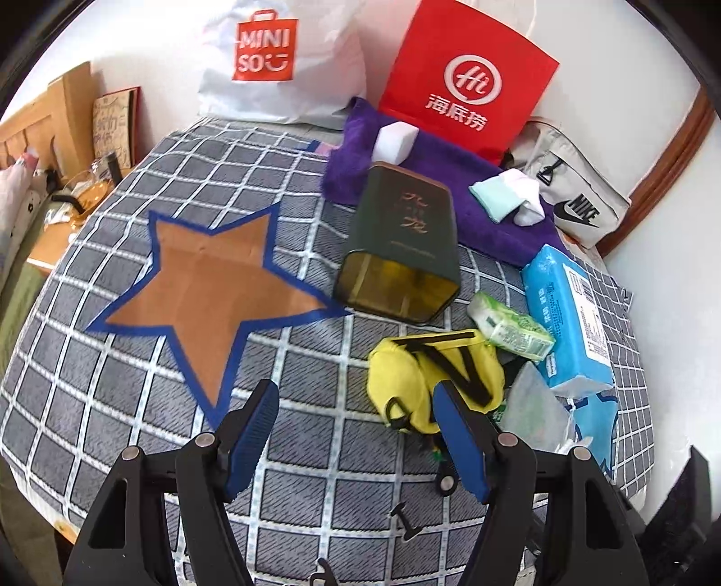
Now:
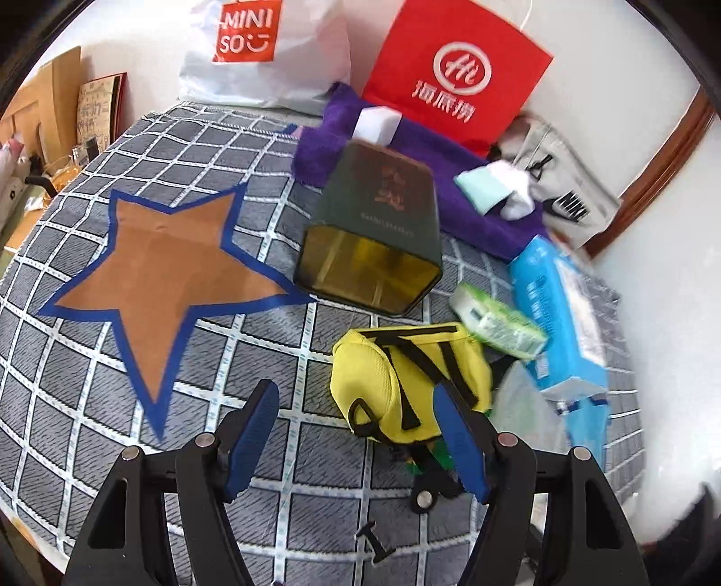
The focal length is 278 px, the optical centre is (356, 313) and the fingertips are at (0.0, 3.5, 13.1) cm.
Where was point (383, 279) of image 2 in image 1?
[409, 293]
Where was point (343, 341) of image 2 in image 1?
[378, 349]
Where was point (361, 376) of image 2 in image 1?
[394, 378]
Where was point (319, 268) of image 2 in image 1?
[353, 284]
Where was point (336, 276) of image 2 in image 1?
[368, 291]
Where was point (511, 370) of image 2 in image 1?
[523, 370]
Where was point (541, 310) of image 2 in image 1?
[551, 314]
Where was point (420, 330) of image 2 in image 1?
[442, 337]
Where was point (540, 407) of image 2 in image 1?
[549, 404]
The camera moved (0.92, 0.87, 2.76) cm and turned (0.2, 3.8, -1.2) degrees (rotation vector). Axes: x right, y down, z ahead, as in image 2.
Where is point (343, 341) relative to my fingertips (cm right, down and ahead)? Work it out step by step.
Same point in image 1: (378, 349)
Lens distortion: small
Corrected for the turn = (378, 349) rotated by (-0.2, -3.8, 1.2) degrees = (359, 350)
Shift in x = 359 - 343 = 16 px
Pixels from centre = 359 - 356 = 3 px
Depth = (focal length · move right - pixels from centre · move ahead) / shift = (278 · 0.92 - 3 · 2.76) / 16 = (255.76 - 8.28) / 16 = 247.48 / 16 = 15.5 cm
Right of the camera = (x - centre x) · depth / focal length = (343 - 356) · 15.5 / 278 = -0.7 cm
Down from the camera = (y - centre y) · depth / focal length = (341 - 313) · 15.5 / 278 = 1.6 cm
From the fingertips = (right, down, depth) - fingertips = (-0.7, 1.6, 15.5) - (0.0, 3.5, 13.1) = (-0.7, -1.9, 2.4) cm
Is that point where the fingertips would close? no
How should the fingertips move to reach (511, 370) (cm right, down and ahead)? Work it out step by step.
Same point in image 1: (523, 370)
Lens distortion: too large to triangulate
Depth by eye ≈ 18.8 cm
Right of the camera ≈ 12.0 cm
Down from the camera ≈ 4.5 cm
From the fingertips = (right, down, depth) - fingertips = (12.0, 4.5, 18.8) - (0.0, 3.5, 13.1) = (12.0, 1.0, 5.7) cm
Is that point where the fingertips would close? no
